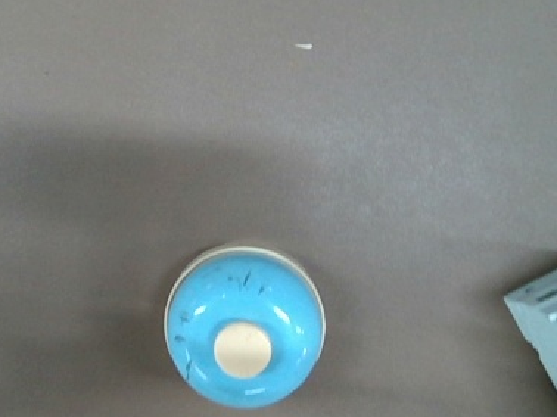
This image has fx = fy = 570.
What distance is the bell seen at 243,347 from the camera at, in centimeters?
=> That's 19.4cm.
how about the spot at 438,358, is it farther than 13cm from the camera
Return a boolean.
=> True
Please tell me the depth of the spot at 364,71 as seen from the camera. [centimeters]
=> It's 22.9cm away.
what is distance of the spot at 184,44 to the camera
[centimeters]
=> It's roughly 22.5cm from the lens.
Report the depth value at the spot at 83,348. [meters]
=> Its depth is about 0.231m.
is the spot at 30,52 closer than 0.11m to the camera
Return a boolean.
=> False
